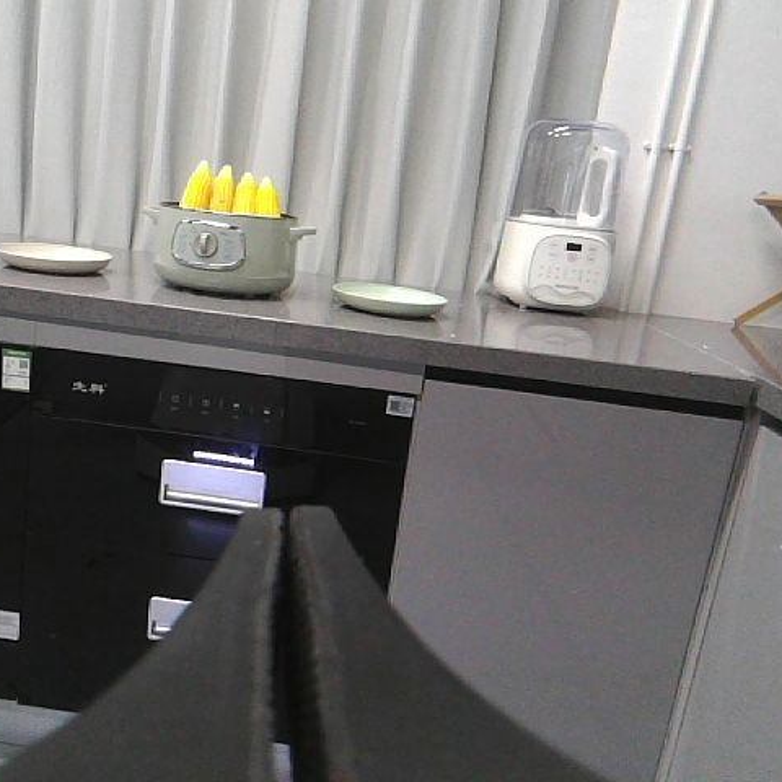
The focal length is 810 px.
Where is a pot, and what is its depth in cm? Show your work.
Position in the image: (209, 251)
Edge pixels: (154, 242), (294, 258)
Size in the image = √((294 − 154)² + (258 − 242)²) = 141 px
Physical size ≈ 23.0 cm
Depth = focal length × physical size / size in the image = 810 × 23.0 / 141 = 132.1 cm
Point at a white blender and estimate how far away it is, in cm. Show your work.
Position in the image: (559, 237)
Edge pixels: (547, 309), (573, 123)
Size in the image = √((573 − 547)² + (309 − 123)²) = 188 px
Physical size ≈ 35.5 cm
Depth = focal length × physical size / size in the image = 810 × 35.5 / 188 = 153.0 cm
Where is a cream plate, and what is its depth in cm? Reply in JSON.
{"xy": [79, 259], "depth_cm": 134.7}
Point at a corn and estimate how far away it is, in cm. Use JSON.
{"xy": [245, 188], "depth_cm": 145.9}
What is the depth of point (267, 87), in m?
1.721
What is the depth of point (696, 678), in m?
1.259
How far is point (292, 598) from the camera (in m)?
0.098
